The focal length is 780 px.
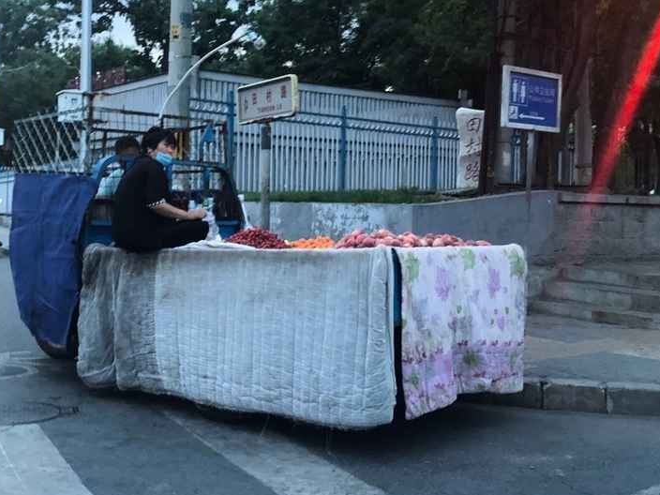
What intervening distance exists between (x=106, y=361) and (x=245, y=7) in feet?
104

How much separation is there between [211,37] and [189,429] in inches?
1277

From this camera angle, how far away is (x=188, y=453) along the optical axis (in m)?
4.65

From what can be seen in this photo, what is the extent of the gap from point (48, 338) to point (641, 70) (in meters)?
12.3

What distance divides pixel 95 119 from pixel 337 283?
11.8 feet

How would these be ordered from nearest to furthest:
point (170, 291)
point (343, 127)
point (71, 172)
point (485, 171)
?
point (170, 291)
point (71, 172)
point (485, 171)
point (343, 127)

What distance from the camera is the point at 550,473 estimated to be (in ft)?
14.7

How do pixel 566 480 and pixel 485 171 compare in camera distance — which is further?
pixel 485 171

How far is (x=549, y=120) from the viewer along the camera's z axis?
9147 millimetres

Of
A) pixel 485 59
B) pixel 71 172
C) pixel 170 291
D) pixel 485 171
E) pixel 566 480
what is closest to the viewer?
pixel 566 480

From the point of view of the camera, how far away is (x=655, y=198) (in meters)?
11.3

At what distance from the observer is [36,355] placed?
725 centimetres

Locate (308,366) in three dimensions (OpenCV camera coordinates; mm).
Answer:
(-128, 717, 4729)

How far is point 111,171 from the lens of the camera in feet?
22.1

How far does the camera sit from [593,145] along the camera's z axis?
1665cm

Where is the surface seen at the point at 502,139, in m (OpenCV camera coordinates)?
(2.68, -1.69, 12.18)

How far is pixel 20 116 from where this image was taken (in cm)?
4609

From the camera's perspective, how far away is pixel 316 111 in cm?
1907

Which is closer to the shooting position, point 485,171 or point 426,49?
point 485,171

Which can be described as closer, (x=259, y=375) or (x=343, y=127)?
(x=259, y=375)

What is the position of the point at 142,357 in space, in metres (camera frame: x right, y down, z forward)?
(-1.36, 0.80, 5.66)

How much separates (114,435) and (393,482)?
1.84m

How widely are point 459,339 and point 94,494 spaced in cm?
246
